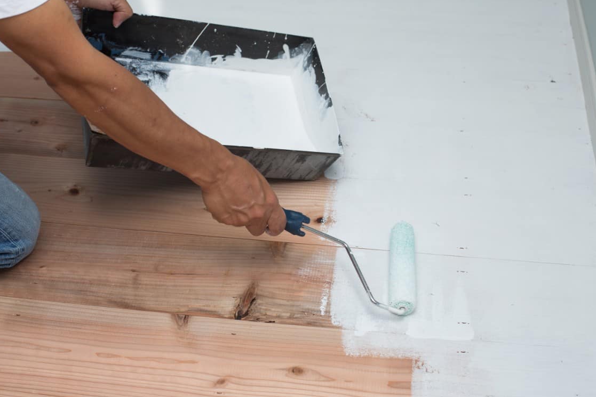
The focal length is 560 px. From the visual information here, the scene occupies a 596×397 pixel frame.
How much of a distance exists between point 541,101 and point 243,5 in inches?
38.0

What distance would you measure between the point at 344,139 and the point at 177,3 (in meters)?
0.77

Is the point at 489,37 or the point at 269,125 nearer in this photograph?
the point at 269,125

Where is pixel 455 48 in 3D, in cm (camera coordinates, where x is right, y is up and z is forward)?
(49, 47, 176)

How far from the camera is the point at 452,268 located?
126 centimetres

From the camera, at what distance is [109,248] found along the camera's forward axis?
1.25m

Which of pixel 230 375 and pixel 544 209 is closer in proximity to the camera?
pixel 230 375

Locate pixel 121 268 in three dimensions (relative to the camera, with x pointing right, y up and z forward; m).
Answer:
(-0.39, -0.15, 1.22)

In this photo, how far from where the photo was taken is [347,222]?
133 cm

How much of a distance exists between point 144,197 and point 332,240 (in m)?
0.48

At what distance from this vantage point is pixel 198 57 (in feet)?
4.93

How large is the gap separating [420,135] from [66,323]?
0.98 meters

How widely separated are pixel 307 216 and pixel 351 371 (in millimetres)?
389

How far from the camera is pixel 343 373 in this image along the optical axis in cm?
109

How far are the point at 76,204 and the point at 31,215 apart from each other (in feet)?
0.53

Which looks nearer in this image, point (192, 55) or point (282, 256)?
point (282, 256)

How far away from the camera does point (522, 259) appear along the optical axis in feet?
4.21

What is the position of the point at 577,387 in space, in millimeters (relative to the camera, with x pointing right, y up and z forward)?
(547, -371, 1106)

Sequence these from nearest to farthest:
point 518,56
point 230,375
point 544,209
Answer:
point 230,375, point 544,209, point 518,56

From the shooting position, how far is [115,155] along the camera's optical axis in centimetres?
118

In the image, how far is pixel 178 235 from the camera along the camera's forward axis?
1.28 metres

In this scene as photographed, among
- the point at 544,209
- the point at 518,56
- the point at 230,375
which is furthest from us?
the point at 518,56

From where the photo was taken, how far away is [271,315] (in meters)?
1.17
